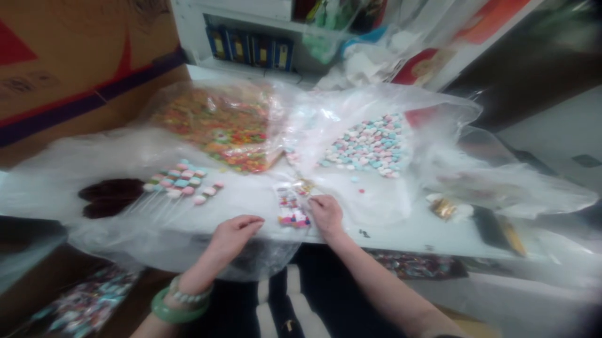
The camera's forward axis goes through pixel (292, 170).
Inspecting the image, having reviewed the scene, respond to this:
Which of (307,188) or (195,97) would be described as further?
(195,97)

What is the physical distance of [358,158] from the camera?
589 millimetres

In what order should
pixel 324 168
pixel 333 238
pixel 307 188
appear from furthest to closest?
1. pixel 324 168
2. pixel 307 188
3. pixel 333 238

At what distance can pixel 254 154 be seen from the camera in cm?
48.0

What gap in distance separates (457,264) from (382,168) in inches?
25.68

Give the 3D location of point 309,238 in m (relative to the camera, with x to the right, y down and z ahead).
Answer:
(0.042, 0.224, 0.374)

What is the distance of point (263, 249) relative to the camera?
1.084ft

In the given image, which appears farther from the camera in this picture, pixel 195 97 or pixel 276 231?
pixel 195 97

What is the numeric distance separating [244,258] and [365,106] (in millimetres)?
639

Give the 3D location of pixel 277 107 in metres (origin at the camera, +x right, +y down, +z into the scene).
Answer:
(-0.057, -0.321, 0.568)

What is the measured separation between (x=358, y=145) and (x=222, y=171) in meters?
0.526

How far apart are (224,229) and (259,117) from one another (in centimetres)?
54.9

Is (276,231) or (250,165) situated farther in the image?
(250,165)

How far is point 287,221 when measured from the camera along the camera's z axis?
1.285 feet

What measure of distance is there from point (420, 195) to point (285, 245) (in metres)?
0.513

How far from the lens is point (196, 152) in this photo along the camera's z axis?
471mm

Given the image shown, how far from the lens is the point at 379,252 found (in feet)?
1.969

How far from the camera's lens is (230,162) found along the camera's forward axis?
469mm

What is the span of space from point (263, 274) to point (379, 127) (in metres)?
0.715

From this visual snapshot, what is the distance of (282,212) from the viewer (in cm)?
40.9

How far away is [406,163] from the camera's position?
1.866 ft

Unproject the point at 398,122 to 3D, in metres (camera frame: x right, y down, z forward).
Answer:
(0.424, -0.255, 0.598)

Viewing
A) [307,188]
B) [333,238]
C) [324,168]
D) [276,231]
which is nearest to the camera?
[333,238]
